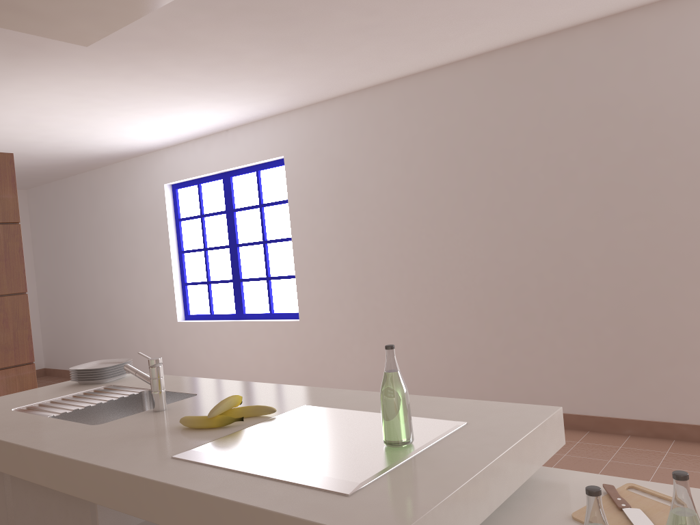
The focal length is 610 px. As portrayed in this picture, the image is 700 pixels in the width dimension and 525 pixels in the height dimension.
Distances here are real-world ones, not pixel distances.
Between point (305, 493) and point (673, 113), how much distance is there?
320 centimetres

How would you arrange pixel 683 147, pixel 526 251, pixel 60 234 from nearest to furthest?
pixel 683 147 → pixel 526 251 → pixel 60 234

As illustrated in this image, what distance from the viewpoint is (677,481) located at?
916 mm

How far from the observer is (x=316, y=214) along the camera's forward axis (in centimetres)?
505

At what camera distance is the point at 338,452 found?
54.4 inches

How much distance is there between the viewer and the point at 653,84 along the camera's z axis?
136 inches

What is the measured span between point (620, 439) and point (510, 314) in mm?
999

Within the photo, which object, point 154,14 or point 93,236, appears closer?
point 154,14

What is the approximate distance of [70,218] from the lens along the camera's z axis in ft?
24.5

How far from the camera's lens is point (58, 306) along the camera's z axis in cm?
780

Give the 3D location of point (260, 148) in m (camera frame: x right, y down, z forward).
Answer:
(-0.80, -1.01, 5.39)

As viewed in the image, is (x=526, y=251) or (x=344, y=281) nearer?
(x=526, y=251)

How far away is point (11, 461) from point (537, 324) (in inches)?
123

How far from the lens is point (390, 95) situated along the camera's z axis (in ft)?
14.9

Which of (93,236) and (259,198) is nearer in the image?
(259,198)

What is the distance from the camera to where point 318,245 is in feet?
16.6

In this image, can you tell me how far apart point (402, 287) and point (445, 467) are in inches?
132

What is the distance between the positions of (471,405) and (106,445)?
3.29ft

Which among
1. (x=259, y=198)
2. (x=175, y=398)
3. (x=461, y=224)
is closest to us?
(x=175, y=398)

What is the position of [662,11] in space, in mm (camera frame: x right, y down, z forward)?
(1752, -1407, 3403)

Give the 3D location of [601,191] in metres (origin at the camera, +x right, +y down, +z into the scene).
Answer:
(1.52, -0.43, 3.67)

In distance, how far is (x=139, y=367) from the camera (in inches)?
267

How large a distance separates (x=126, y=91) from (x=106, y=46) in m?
0.86
